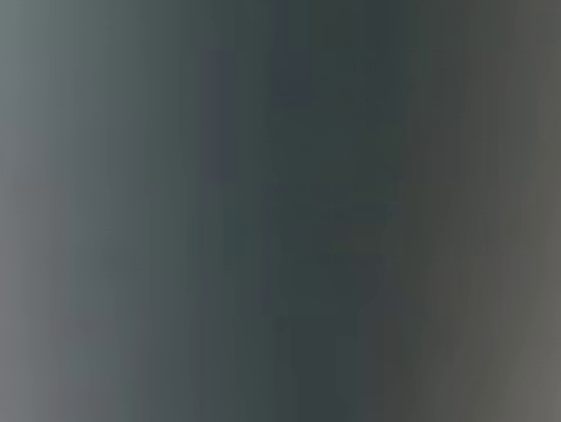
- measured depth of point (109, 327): 4.9 centimetres
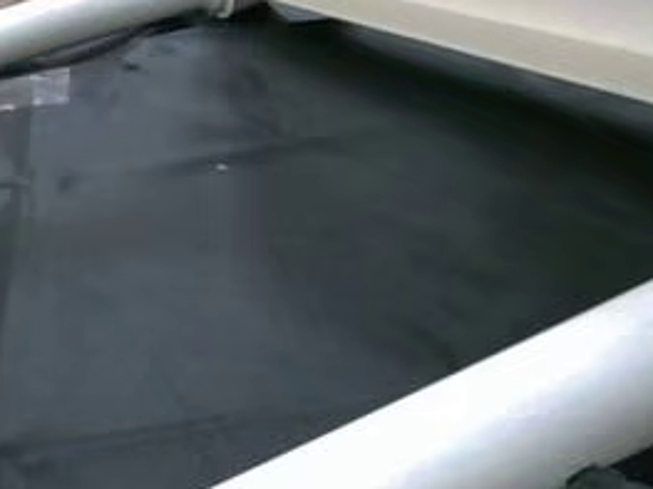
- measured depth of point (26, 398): 29.0 centimetres
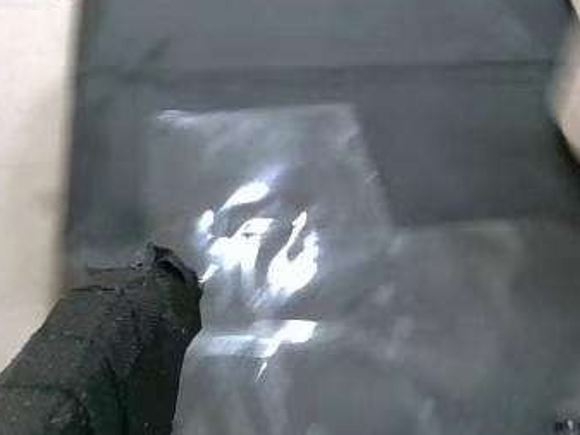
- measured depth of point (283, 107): 23.1 centimetres
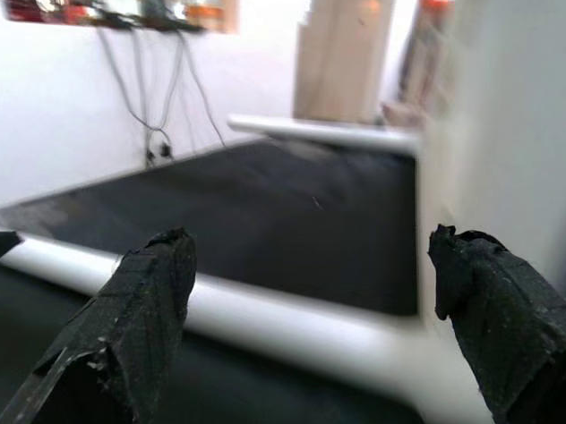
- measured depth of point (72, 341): 6.1 centimetres
